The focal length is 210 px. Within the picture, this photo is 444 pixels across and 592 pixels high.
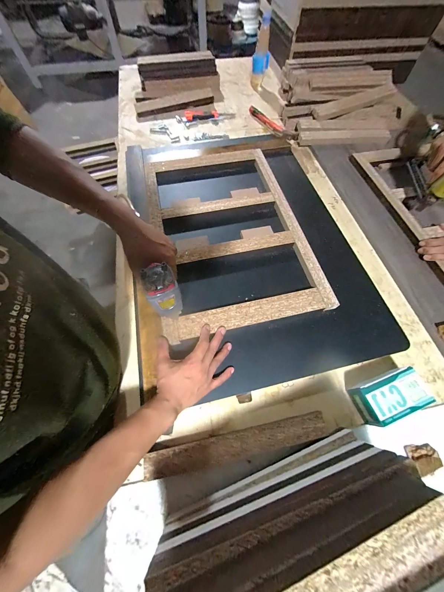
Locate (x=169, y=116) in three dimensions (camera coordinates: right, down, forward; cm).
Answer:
(-20.3, -69.4, 82.2)

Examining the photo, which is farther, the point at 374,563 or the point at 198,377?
the point at 198,377

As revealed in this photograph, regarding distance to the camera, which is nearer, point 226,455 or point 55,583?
point 226,455

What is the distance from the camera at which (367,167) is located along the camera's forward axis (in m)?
0.674

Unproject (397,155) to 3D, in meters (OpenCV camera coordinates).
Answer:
(0.581, -0.464, 0.704)

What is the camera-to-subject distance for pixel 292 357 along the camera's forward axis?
1.395ft

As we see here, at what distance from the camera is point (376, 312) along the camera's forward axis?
47.2cm

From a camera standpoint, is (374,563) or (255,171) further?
(255,171)

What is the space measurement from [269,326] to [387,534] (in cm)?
30.8

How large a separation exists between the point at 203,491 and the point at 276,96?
1.338 meters

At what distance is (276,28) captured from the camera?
3.032 feet

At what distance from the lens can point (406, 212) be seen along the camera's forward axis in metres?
0.594

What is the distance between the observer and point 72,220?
167.1 cm

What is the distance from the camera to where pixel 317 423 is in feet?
1.237

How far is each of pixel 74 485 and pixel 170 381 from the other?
0.515 feet

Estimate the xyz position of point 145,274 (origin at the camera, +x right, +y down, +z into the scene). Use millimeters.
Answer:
(-110, -31, 306)

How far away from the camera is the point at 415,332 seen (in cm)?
46.8

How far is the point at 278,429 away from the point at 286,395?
6.1 cm

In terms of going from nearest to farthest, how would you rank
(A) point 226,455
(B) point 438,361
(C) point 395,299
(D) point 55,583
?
(A) point 226,455, (B) point 438,361, (C) point 395,299, (D) point 55,583

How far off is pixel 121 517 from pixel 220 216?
0.625 metres

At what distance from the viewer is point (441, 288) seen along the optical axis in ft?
1.637

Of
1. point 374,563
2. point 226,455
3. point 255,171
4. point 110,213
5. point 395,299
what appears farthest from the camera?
point 255,171

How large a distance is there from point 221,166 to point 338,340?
0.597 metres
